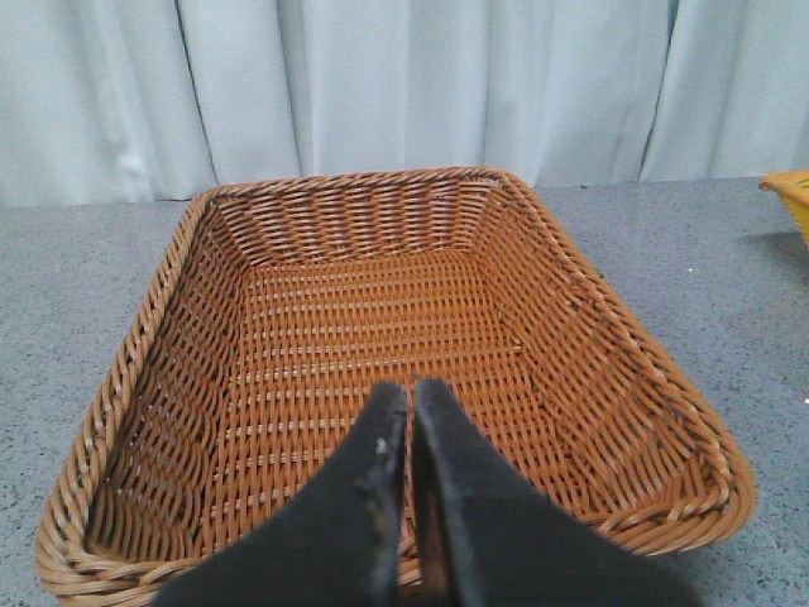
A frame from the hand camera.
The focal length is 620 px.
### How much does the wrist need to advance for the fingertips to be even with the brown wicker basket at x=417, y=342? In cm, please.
24.6 centimetres

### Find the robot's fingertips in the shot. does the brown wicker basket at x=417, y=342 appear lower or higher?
Higher

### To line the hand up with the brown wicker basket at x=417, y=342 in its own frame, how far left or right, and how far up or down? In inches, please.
Right 0.4 inches / down 3.9 inches

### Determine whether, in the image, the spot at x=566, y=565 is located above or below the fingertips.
Below

